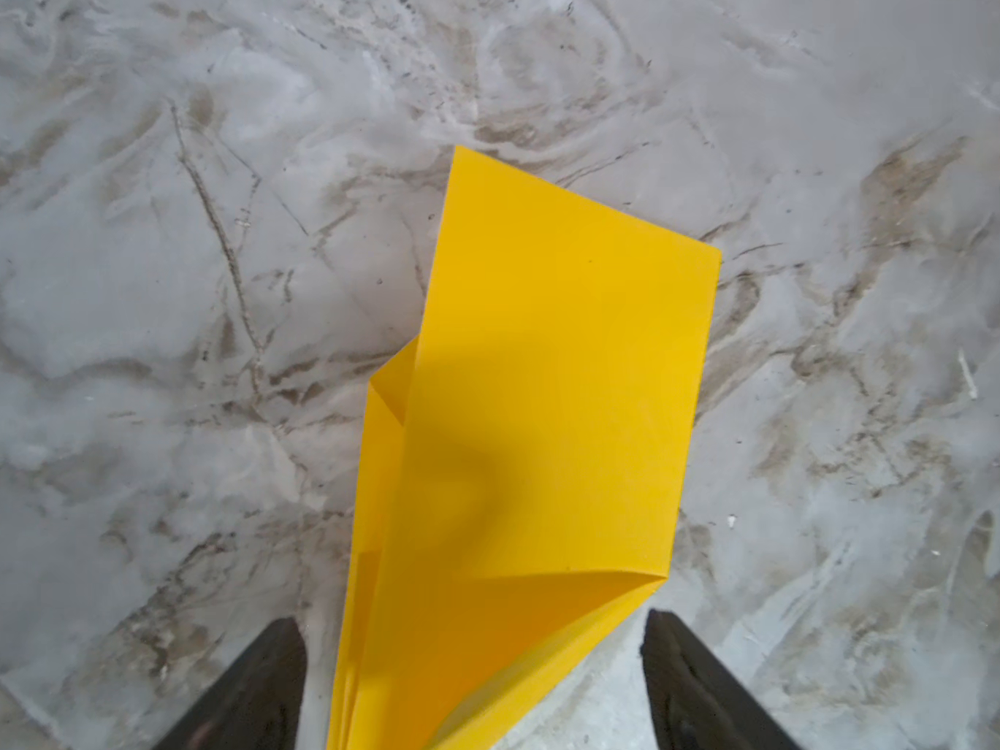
Query: How far off is the bright yellow-orange creased paper plane near (531,412) from the hand's fingertips?
1. 10.3 centimeters
2. 5.2 centimeters
Result: 2
